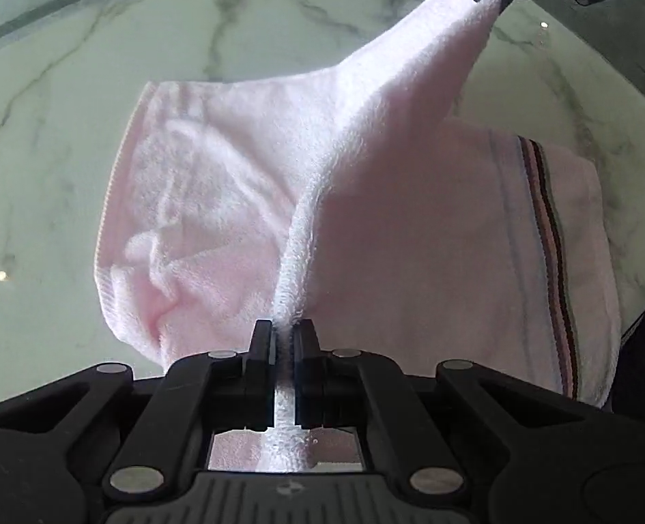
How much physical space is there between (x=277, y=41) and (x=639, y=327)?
1.374 ft

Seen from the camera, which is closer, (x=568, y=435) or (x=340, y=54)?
(x=568, y=435)

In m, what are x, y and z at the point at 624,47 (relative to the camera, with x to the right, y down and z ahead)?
(0.861, -0.570, 1.150)

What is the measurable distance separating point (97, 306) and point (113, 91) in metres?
0.212

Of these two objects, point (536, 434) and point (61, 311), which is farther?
point (61, 311)

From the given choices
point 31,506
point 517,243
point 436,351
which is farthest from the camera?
point 517,243

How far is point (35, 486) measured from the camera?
0.055 metres

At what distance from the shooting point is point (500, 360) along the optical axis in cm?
32.1

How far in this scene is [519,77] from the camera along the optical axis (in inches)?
18.23

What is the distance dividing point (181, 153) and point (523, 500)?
34.8 cm

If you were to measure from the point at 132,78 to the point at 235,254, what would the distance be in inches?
9.13

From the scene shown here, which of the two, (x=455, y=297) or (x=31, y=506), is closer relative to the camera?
(x=31, y=506)

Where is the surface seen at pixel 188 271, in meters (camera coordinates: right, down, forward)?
(-0.085, 0.007, 0.317)

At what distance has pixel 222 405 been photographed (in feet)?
0.332

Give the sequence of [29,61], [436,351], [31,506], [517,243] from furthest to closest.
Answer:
[29,61] → [517,243] → [436,351] → [31,506]

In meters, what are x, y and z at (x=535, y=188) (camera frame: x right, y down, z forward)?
(0.172, -0.056, 0.383)

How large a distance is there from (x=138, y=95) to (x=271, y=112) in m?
0.141

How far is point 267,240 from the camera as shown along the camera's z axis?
0.333 meters

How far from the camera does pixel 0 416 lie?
0.070m

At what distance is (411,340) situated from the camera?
315 millimetres

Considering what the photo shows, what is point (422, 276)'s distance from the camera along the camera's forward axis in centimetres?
33.6

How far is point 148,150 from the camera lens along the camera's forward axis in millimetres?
361

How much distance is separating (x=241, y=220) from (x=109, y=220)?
9.5 centimetres
